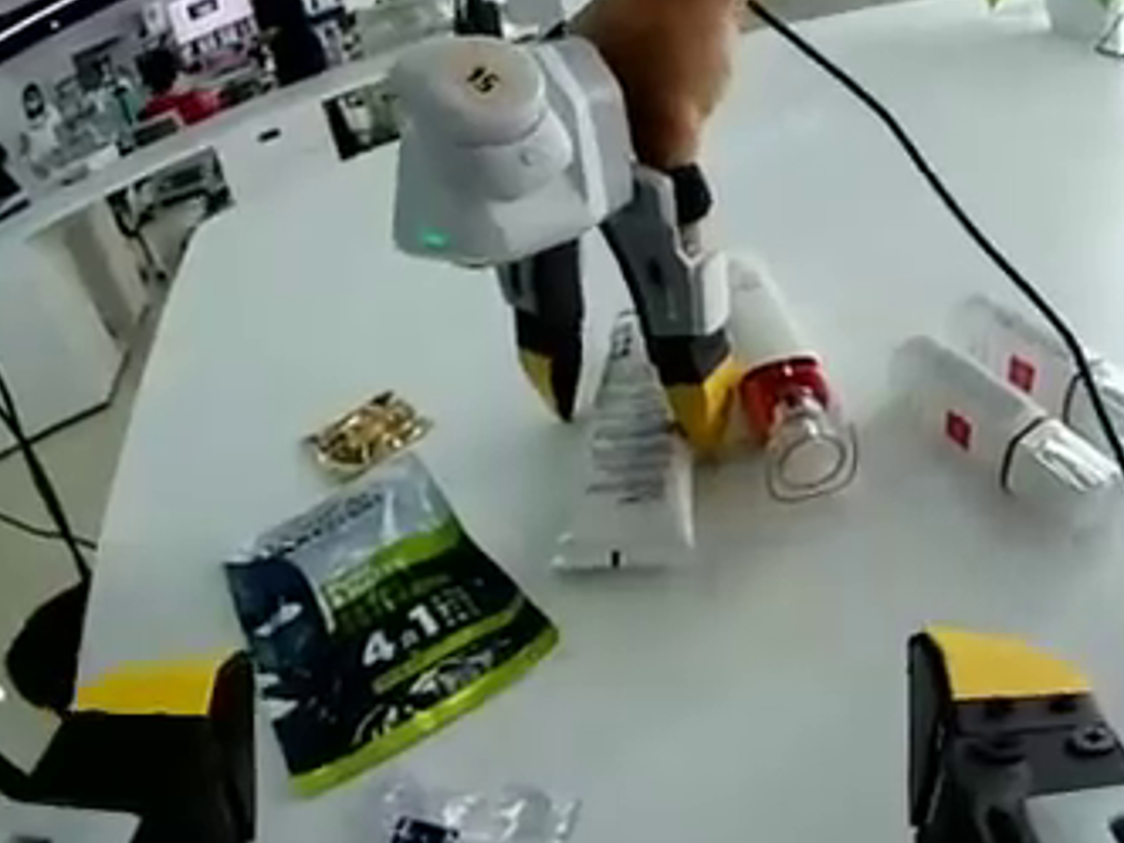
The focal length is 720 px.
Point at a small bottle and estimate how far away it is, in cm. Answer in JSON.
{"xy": [790, 407], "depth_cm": 28.5}
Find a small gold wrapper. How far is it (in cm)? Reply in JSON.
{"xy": [384, 424], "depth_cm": 39.7}
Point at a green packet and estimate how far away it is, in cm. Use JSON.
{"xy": [384, 628], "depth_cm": 26.5}
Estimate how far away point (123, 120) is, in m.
4.352
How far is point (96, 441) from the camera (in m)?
2.067
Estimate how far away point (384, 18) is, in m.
4.119
